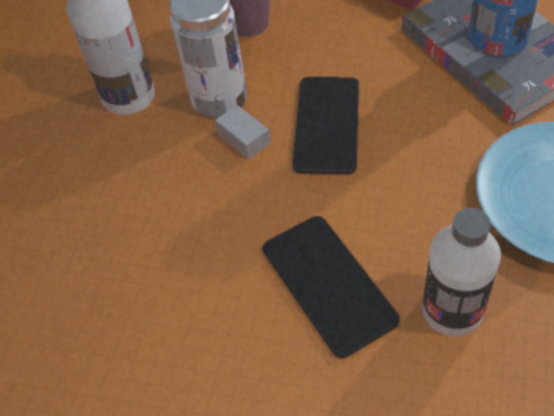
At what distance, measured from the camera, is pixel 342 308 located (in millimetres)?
705

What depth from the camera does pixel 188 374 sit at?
2.262ft

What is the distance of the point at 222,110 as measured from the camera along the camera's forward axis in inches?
33.90

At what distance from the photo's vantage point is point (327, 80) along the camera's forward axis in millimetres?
888

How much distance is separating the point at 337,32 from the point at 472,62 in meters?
0.183

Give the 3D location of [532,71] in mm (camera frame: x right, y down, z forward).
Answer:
(299, -160, 848)

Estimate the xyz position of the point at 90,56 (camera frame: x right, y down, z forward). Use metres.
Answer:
(-0.197, -0.162, 0.826)

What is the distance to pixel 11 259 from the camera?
2.568ft

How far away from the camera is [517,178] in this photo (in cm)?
78.3

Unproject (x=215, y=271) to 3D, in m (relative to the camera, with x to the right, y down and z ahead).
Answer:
(-0.060, 0.063, 0.752)

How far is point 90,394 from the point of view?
68.7 centimetres

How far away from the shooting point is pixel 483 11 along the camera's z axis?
828 millimetres

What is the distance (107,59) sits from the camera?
2.701 feet
